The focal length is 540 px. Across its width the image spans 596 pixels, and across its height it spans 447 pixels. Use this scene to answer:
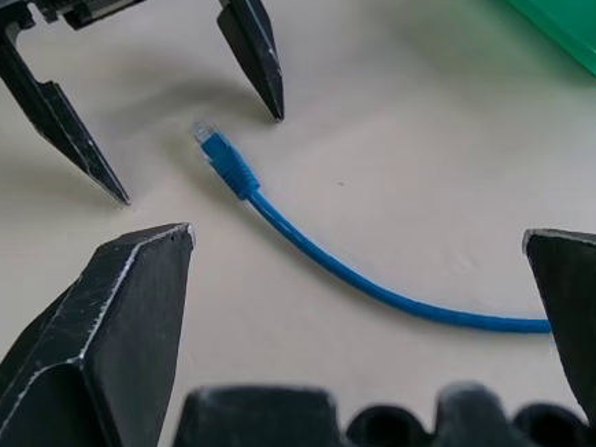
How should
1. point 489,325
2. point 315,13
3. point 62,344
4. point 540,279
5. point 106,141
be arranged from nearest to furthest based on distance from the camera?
point 62,344 → point 540,279 → point 489,325 → point 106,141 → point 315,13

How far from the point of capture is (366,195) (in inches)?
8.68

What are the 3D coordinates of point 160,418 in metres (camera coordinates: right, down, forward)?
(-0.020, 0.029, 0.080)

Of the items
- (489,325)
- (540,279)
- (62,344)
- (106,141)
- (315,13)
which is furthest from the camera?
(315,13)

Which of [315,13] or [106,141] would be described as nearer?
[106,141]

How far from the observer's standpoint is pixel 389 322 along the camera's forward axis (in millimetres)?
193

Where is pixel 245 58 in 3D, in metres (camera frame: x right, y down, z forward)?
(-0.022, -0.071, 0.236)

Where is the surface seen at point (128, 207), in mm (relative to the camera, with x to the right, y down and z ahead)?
(-67, -6, 216)

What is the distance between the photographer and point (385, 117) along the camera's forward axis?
0.792ft

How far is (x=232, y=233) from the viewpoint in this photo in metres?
0.210

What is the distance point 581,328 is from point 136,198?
0.577ft

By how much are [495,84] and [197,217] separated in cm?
15.0

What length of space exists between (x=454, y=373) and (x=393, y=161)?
9.1cm

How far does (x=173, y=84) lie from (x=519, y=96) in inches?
6.24

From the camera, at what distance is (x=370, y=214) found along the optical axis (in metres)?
0.216

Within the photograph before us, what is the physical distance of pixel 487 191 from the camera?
222mm

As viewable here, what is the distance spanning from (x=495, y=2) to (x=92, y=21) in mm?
196

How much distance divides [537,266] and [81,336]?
0.254 feet

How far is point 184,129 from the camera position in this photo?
235mm

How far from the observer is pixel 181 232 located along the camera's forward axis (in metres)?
0.099

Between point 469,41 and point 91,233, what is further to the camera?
point 469,41

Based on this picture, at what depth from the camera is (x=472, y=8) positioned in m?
0.274

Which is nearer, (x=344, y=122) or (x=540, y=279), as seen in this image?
(x=540, y=279)
